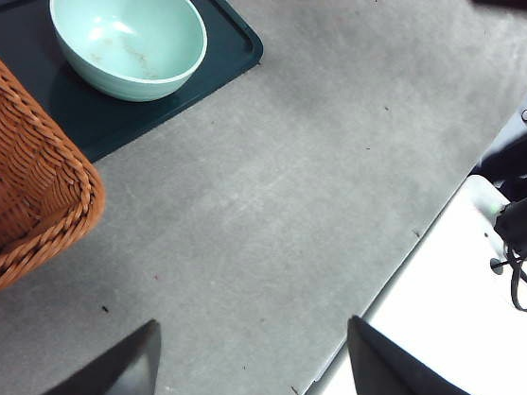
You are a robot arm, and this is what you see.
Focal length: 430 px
To aim at the bowl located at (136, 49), where should the TCP go, across and up or down? left 4.4 in, up 3.4 in
Measure the gap from the fingertips to the wicker basket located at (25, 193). 9.8 in
Depth estimate for the bowl, please. 15.7 in
